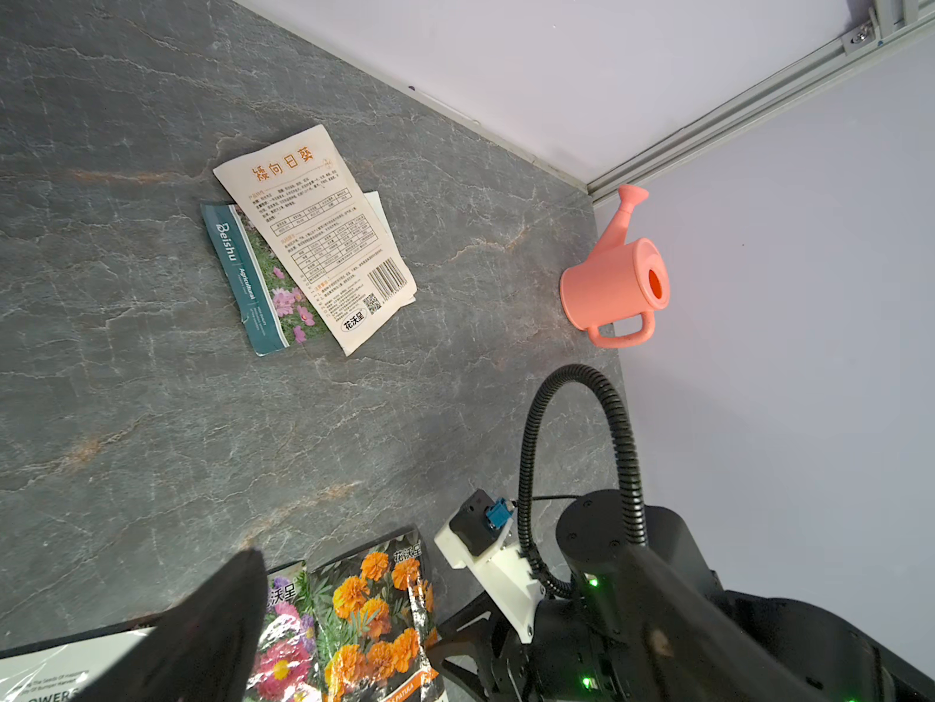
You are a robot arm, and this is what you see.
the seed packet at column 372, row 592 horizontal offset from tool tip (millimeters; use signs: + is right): -51
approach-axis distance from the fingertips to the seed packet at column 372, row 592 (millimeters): 145
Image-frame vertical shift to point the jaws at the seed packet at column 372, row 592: down
